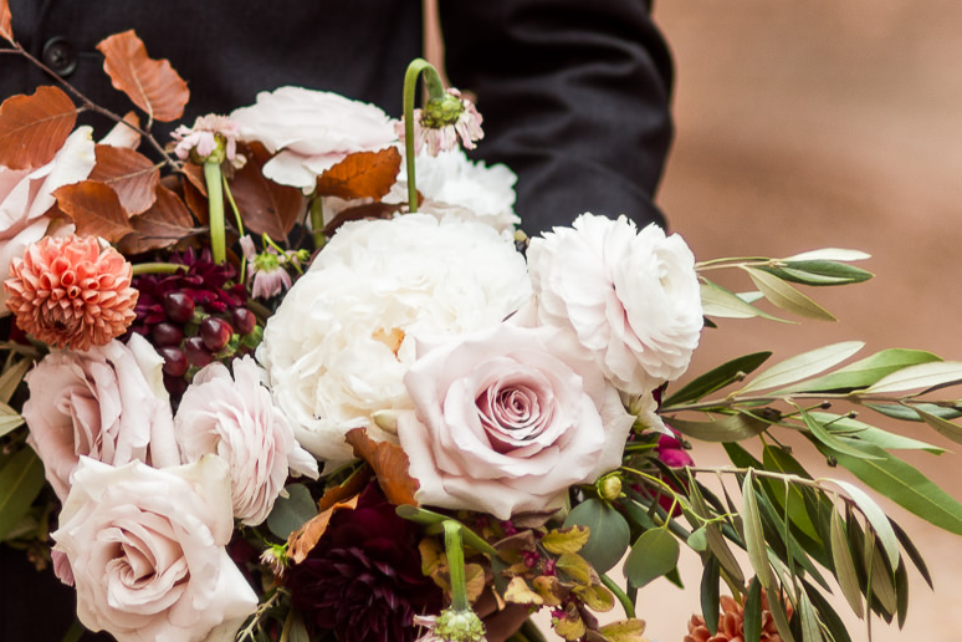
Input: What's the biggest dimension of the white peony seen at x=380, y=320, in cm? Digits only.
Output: 11.9
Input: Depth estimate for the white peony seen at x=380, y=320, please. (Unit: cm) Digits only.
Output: 97.3
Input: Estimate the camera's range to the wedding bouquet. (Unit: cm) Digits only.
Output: 95.4
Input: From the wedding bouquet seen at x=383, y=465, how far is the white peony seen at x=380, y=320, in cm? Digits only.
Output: 6.4
